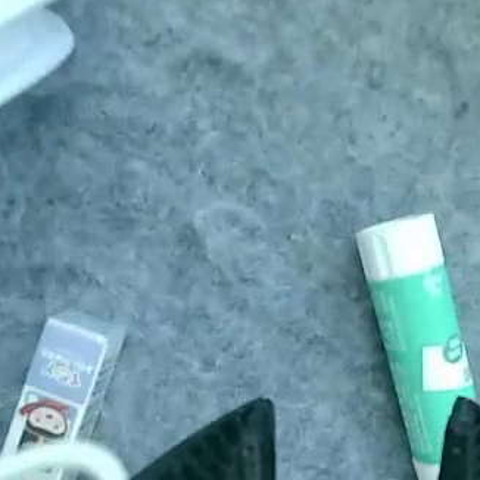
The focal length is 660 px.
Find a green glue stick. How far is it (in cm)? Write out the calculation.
Pixel: (401, 251)
Edge pixels: (394, 387), (469, 369)
Apparent size = √((469 − 394)² + (387 − 369)²) = 77 px
Real size ≈ 1.9 cm
Depth = focal length × real size / apparent size = 660 × 1.9 / 77 = 16.3 cm
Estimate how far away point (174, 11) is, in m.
0.167
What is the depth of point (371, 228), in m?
0.161
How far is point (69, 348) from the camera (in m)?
0.159
